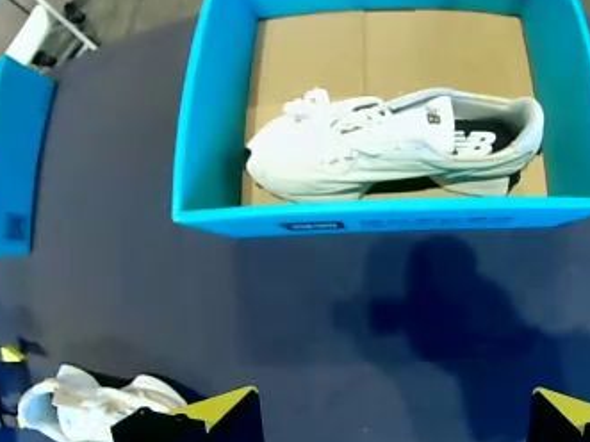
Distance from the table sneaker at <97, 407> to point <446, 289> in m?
Roughly 0.429 m in a straight line.

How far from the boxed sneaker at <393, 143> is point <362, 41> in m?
The distance is about 0.209 m.

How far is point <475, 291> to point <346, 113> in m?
Roughly 0.231 m.

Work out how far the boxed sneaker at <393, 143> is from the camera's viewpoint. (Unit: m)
Somewhere near 0.298 m.

